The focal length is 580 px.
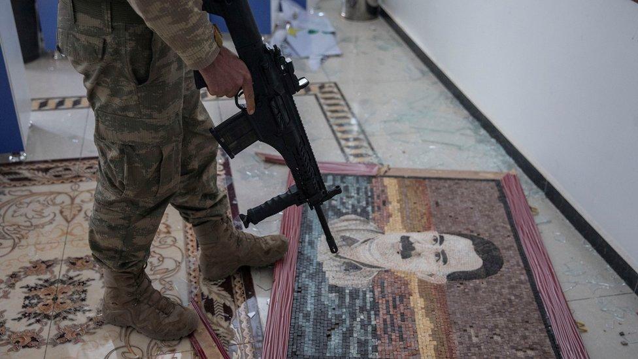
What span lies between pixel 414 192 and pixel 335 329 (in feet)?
2.39

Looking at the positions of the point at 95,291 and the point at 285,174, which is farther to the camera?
the point at 285,174

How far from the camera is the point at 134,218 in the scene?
4.64ft

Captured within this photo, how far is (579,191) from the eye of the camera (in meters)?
2.03

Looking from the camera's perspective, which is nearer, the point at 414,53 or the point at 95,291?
the point at 95,291

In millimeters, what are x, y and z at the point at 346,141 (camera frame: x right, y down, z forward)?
(118, -161, 2477)

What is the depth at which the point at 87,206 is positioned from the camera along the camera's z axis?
6.63ft

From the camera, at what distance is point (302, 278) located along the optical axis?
1.74 metres

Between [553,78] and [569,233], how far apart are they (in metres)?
0.56

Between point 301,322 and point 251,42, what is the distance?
2.50ft

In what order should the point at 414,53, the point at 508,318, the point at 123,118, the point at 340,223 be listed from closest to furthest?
the point at 123,118
the point at 508,318
the point at 340,223
the point at 414,53

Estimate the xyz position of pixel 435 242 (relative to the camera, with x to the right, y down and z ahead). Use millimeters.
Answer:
(380, 208, 1906)

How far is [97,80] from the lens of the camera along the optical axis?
1.26m

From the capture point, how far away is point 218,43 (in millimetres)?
1224

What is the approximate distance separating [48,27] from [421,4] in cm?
197

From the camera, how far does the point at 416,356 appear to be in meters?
1.51

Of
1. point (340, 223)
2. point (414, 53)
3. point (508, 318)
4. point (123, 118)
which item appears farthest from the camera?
point (414, 53)

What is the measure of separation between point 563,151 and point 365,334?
106cm

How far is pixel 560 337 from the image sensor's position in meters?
1.58

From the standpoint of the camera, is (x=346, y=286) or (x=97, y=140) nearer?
(x=97, y=140)

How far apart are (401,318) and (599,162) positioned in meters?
0.87

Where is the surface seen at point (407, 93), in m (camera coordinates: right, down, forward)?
(0.44, -0.43, 2.90)

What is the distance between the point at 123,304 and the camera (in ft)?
4.99
